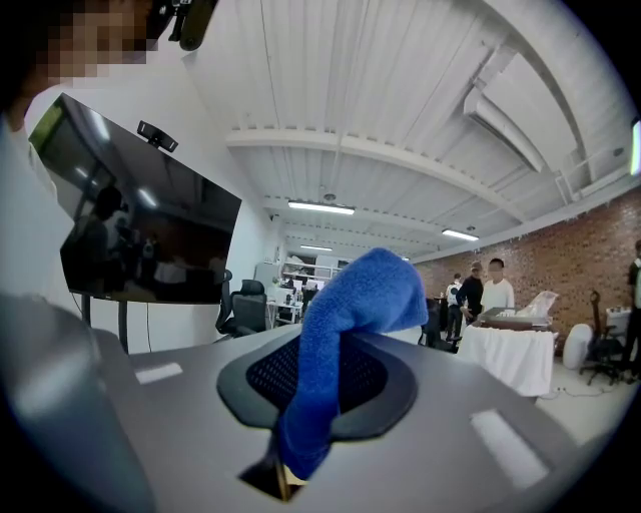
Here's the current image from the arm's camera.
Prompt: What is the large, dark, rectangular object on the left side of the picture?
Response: A large screen

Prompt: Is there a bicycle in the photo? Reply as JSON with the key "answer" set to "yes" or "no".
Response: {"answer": "no"}

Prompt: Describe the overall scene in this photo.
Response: A wide-angle view shows a large, mostly white room with a ribbed ceiling, strip lights and a brick wall on one side. A grey surface fills the foreground, with a piece of fabric standing up in front of a black mesh-patterned object. Several people, office chairs and a table with a white covering can be seen further back.

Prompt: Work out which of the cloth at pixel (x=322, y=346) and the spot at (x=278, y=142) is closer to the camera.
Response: the cloth at pixel (x=322, y=346)

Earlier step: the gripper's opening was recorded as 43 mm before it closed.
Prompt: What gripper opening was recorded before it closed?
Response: 43 mm

